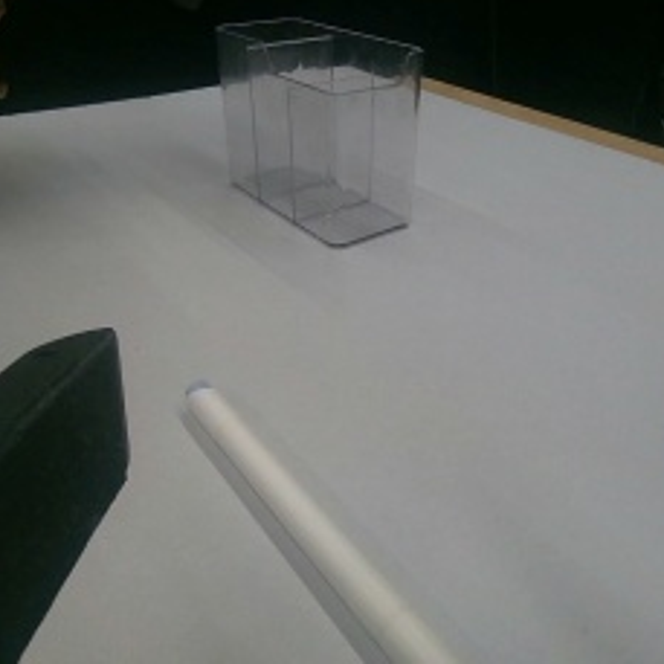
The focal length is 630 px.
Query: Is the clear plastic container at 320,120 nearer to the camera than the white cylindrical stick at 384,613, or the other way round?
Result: the white cylindrical stick
